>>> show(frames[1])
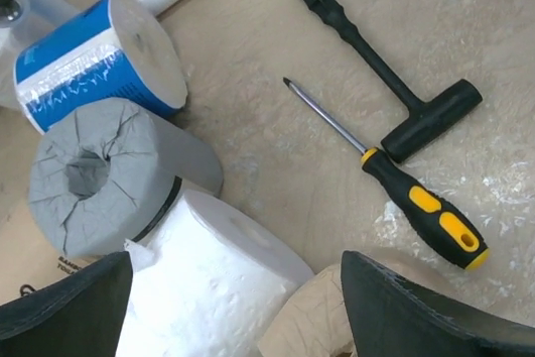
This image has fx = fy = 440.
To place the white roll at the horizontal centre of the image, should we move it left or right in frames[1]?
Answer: right
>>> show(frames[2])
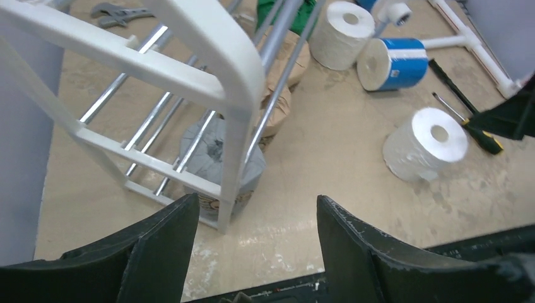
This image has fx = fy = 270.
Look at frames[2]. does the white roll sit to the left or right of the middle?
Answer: right
